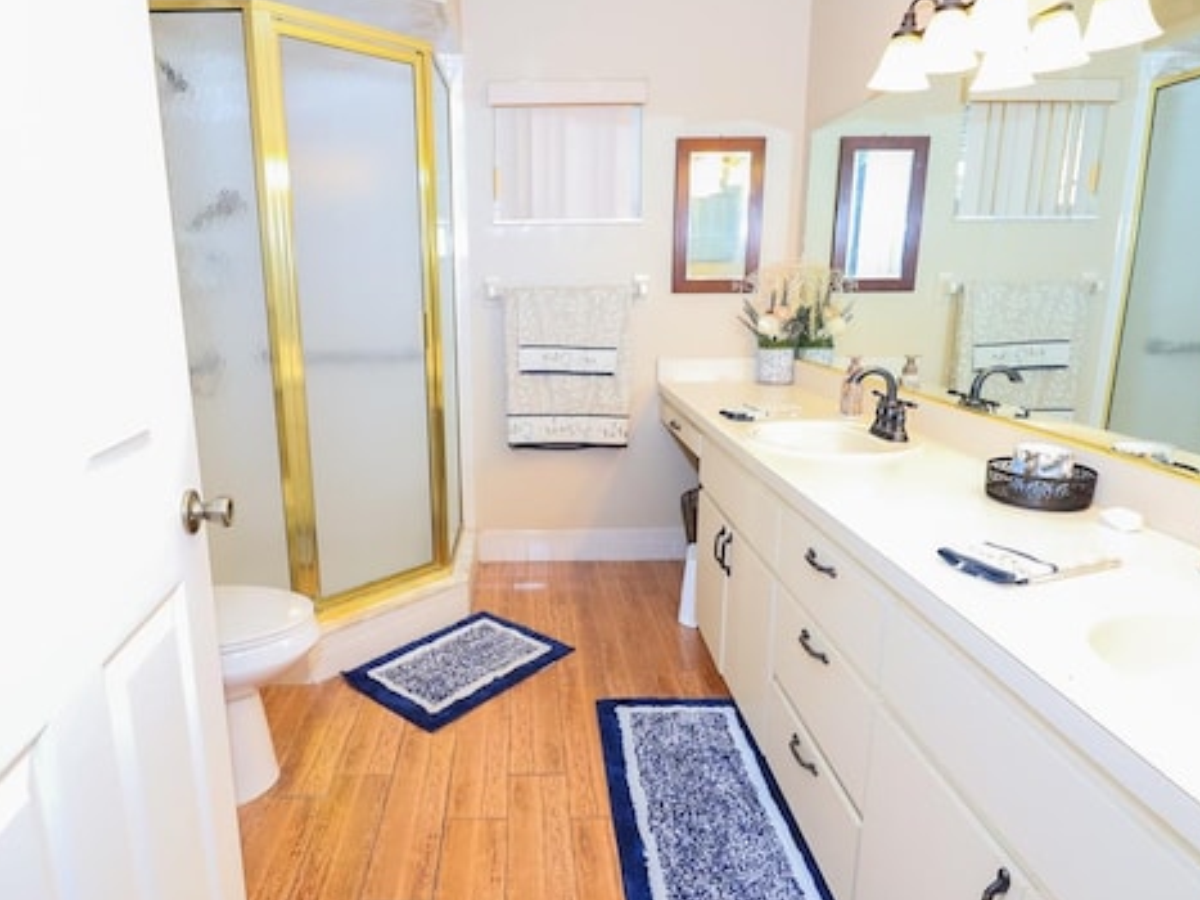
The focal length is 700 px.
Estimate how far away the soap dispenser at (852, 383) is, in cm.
211.1
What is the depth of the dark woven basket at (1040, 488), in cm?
130.7
